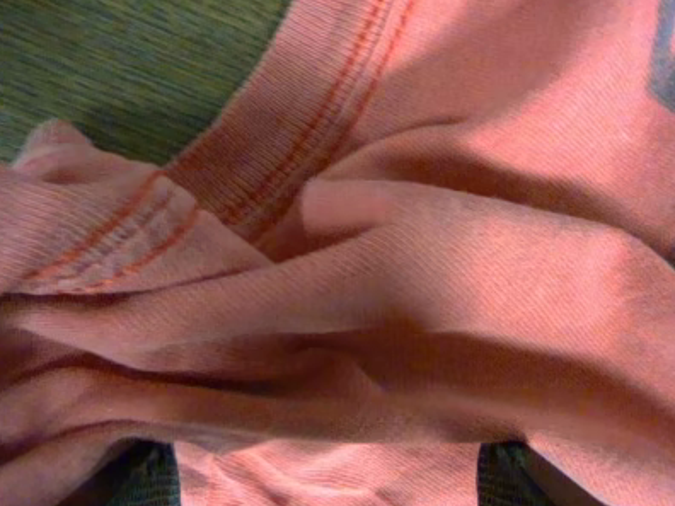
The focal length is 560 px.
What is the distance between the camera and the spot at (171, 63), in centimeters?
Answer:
10.9 cm or so.
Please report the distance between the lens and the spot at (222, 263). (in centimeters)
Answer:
I'd estimate 9.9 cm.
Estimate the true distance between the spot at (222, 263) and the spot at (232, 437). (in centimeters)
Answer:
I get 3.2 cm.
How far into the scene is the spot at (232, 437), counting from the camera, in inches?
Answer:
That's 3.9 in.
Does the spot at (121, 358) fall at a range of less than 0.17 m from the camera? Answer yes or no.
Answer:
Yes
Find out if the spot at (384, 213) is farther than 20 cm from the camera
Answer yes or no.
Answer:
No
